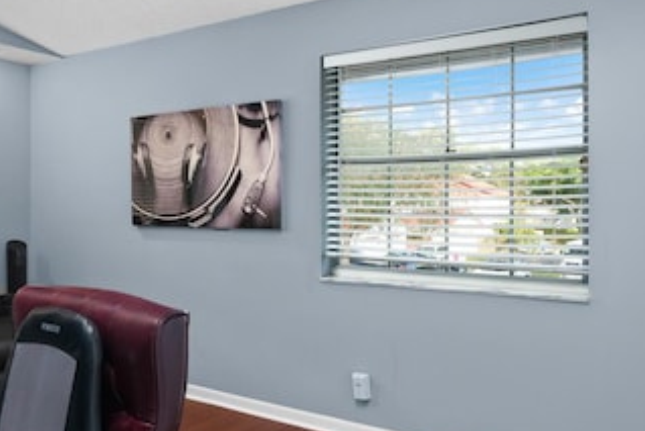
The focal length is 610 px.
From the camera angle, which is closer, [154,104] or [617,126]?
[617,126]

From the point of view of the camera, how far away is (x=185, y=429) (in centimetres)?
332

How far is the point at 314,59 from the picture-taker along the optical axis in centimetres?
344

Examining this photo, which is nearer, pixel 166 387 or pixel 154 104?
pixel 166 387

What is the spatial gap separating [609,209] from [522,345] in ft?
2.33

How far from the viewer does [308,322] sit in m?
3.47

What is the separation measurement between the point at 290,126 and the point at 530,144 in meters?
1.28

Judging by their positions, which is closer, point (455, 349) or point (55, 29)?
point (455, 349)

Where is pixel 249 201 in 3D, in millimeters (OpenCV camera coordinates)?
(-452, -87, 3600)

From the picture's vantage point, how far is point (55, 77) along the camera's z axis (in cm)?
447

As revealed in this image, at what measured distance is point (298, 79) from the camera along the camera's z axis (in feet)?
11.4

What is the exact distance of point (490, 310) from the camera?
3.01 meters

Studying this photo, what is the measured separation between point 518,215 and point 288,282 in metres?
1.29

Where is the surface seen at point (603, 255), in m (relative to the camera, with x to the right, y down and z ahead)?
(1.17, 0.17, 2.79)

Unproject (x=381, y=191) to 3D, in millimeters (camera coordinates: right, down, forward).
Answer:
(293, -133, 3332)

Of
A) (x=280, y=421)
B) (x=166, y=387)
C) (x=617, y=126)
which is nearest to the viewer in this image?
(x=166, y=387)

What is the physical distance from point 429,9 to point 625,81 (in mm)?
950

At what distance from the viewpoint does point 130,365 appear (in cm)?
128

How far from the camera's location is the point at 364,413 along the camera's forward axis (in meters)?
3.30

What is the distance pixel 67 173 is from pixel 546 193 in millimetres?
3314

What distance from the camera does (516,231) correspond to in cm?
301

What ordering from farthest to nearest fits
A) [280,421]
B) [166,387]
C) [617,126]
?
[280,421]
[617,126]
[166,387]

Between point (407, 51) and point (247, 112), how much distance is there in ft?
3.24
